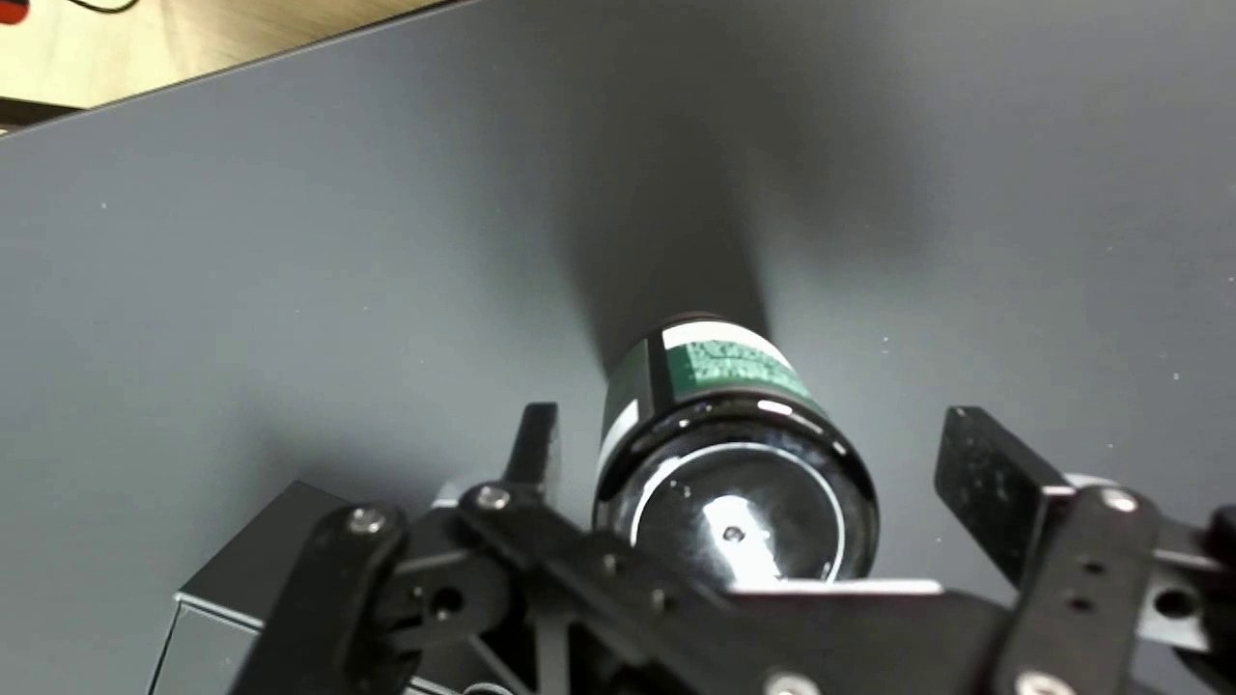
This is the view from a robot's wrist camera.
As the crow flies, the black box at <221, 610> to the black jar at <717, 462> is 156 millimetres.
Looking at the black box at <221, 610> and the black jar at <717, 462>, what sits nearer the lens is the black jar.
